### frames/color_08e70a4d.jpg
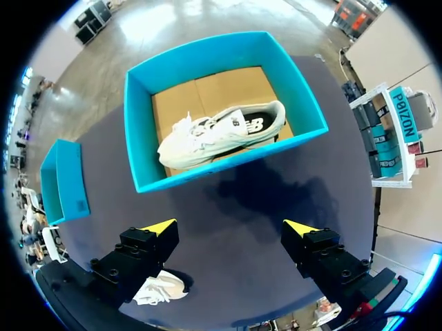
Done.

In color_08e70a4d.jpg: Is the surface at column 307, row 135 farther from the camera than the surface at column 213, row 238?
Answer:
Nope.
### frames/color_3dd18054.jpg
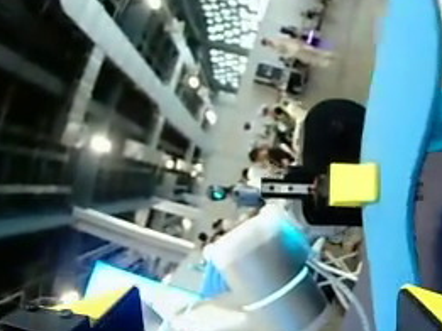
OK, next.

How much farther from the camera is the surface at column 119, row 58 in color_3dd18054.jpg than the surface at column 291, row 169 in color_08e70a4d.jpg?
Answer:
6436 mm.
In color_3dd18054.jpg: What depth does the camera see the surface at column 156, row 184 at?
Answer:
7997 mm.
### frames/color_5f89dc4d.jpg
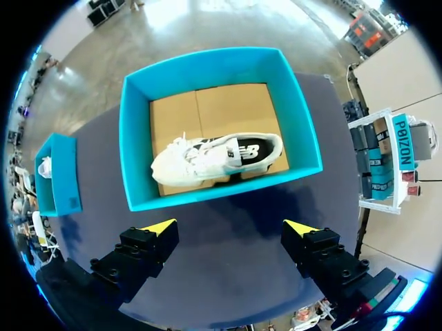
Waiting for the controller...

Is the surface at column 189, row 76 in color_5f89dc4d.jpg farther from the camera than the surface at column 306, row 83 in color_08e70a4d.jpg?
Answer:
Yep.
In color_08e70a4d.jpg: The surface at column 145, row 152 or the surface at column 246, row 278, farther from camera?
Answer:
The surface at column 246, row 278.
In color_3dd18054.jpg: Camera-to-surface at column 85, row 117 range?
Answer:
6763 mm.
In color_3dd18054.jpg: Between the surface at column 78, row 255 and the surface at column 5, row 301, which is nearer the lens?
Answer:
The surface at column 5, row 301.
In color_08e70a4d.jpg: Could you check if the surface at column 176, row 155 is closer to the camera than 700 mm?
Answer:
Yep.
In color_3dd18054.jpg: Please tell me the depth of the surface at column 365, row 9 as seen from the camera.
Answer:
4446 mm.
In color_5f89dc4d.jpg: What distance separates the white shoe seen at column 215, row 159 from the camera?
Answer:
264 mm.
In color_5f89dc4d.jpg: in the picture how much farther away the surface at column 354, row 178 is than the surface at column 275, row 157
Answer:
137 mm.
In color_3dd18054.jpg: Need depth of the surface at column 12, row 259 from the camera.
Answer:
5396 mm.
